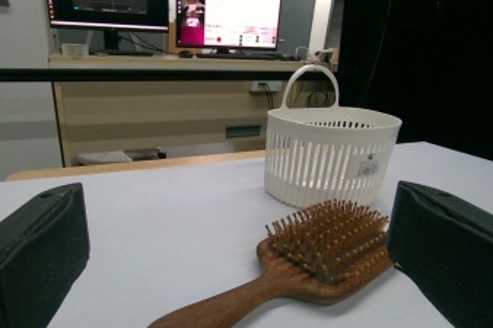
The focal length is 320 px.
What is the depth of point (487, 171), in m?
0.52
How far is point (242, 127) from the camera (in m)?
1.72
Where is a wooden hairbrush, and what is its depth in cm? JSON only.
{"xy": [321, 252], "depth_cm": 24.7}
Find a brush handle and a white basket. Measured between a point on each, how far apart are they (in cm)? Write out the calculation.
Brush handle: pixel (190, 327), depth: about 19.0 cm
White basket: pixel (330, 143), depth: about 33.0 cm
Gap across the image: about 18.8 cm
Depth gap = 33.0 - 19.0 = 14.0 cm
Straight-line distance = sqrt(gap across the image^2 + depth gap^2) = sqrt(18.8^2 + 14.0^2) = 23.4 cm
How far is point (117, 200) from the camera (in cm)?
37.8
